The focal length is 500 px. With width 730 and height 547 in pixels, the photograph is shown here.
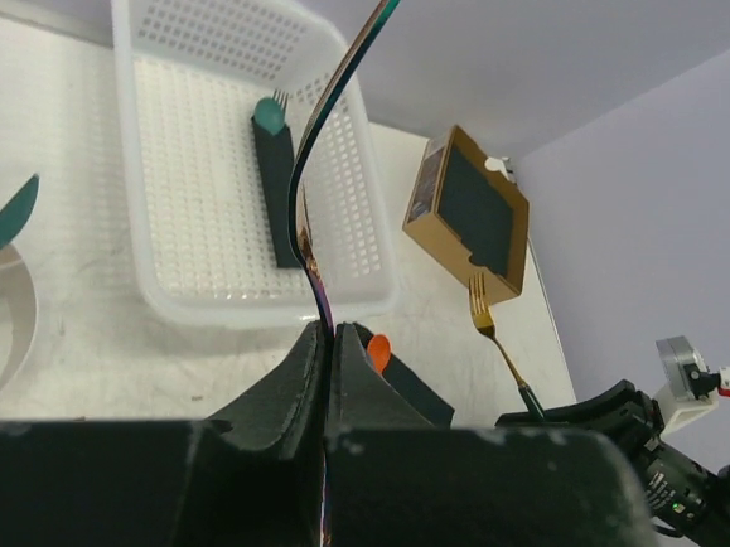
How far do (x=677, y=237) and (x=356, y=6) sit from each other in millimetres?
670

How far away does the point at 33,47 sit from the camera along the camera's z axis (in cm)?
43.2

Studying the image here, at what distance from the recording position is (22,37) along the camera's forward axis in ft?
1.406

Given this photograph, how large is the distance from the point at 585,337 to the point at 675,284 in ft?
0.605

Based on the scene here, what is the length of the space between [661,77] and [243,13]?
0.715 meters

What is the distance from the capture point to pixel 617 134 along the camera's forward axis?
92.7 centimetres

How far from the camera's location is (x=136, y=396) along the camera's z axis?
0.404 metres

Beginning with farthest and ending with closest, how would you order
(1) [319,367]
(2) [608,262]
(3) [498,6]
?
(2) [608,262], (3) [498,6], (1) [319,367]

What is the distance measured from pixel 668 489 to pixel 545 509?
0.454 m

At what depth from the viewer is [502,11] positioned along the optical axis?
598 millimetres

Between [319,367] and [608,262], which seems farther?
[608,262]

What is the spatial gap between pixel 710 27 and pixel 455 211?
45.0 centimetres

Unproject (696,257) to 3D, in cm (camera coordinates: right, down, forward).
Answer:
(55.5, -2.6, 83.4)

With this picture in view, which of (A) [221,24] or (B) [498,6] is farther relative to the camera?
(B) [498,6]

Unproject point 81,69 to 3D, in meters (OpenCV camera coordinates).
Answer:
(-0.267, -0.192, 0.456)

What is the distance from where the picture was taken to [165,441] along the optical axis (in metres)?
0.033

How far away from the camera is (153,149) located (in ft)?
1.567

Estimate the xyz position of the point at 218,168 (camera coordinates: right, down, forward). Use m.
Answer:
(-0.155, -0.112, 0.522)

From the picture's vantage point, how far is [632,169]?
35.71 inches

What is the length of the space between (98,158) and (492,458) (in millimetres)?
494

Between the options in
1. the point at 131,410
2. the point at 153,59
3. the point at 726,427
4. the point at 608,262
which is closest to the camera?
the point at 131,410

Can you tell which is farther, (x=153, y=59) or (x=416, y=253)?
(x=416, y=253)

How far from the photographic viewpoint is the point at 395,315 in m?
0.648
